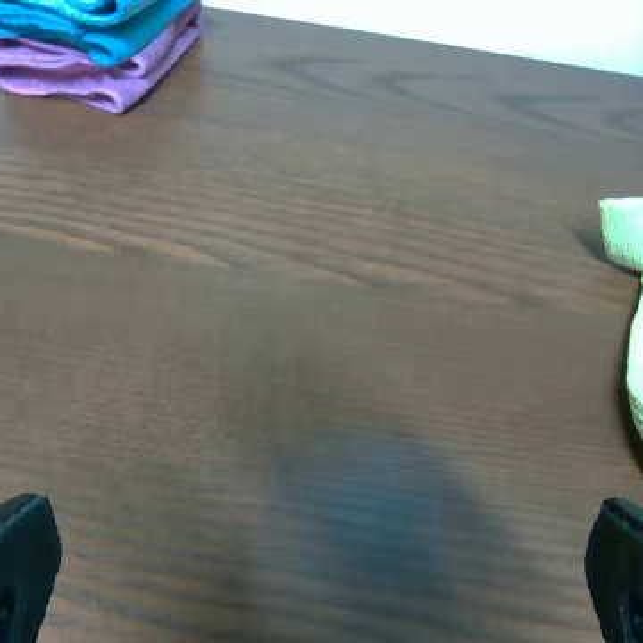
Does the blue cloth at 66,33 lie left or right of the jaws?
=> left
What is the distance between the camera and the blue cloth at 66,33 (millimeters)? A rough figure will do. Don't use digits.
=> three hundred sixty-seven millimetres
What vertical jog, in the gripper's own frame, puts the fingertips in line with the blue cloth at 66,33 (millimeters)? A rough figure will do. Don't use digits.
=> up: seventy-seven millimetres
